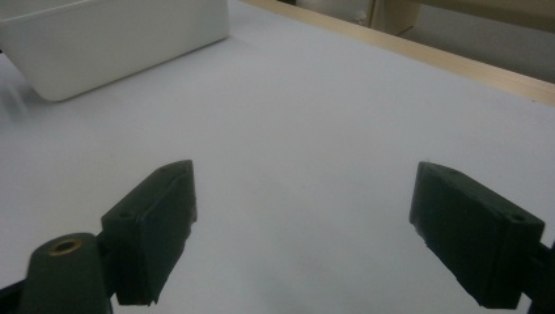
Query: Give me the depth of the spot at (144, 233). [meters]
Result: 0.065 meters, roughly.
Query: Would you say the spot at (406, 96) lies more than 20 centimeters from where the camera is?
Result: Yes
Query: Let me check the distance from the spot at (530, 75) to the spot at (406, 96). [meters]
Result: That's roughly 1.825 meters.
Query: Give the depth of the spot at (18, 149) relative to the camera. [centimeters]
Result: 27.9 centimeters, roughly.
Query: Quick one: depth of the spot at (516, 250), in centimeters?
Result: Its depth is about 6.4 centimeters.
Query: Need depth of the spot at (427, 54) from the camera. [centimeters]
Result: Maybe 42.2 centimeters.
